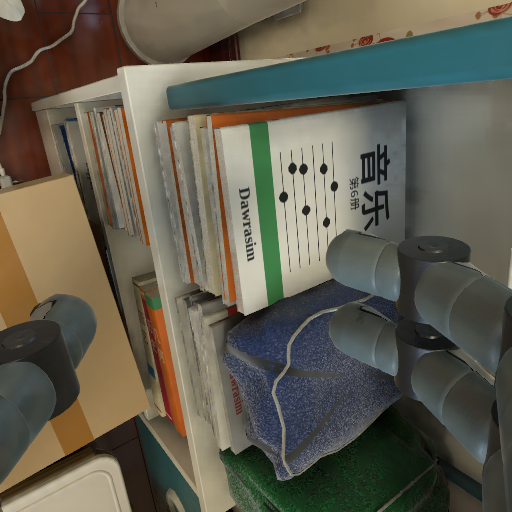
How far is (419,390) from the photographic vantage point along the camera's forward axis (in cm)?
10.3

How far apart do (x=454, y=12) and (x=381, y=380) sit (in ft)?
1.693

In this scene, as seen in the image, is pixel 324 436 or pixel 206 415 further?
pixel 206 415

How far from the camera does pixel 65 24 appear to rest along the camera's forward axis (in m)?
0.908

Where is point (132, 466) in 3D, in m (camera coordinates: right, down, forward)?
(-0.352, 0.601, 1.244)

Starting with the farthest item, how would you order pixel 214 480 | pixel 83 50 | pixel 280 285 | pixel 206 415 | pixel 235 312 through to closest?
pixel 83 50, pixel 214 480, pixel 206 415, pixel 235 312, pixel 280 285

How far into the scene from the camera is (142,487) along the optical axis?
1.280m

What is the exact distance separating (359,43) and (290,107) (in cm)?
28.9

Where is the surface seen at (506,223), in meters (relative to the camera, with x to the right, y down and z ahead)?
(0.276, -0.036, 0.481)

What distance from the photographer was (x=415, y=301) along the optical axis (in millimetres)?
98

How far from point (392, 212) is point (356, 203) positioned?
68mm

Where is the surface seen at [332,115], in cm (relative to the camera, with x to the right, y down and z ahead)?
(7.8, -14.3, 44.4)

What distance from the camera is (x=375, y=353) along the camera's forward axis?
0.116 m

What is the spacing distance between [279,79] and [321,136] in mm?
135

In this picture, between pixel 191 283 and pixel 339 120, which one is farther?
pixel 191 283

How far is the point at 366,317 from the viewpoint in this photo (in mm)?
121

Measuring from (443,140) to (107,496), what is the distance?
794mm

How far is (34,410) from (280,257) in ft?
1.187

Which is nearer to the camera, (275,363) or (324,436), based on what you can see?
(275,363)

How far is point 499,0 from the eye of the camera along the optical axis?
56.4 cm

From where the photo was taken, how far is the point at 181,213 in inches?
18.91

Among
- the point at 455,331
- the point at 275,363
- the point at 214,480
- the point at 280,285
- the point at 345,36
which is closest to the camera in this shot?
the point at 455,331

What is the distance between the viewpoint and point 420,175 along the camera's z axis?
55.2 centimetres
